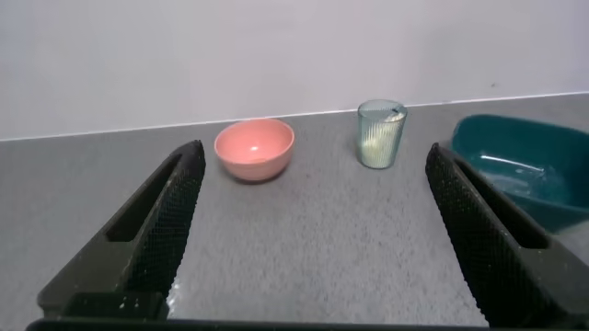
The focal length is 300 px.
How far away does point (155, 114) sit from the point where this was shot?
The distance between the lens and point (155, 114) is 0.755 m.
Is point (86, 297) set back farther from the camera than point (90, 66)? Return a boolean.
False
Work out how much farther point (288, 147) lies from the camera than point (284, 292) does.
Compared with point (284, 292), point (288, 147) is farther from the lens by 0.136 m.
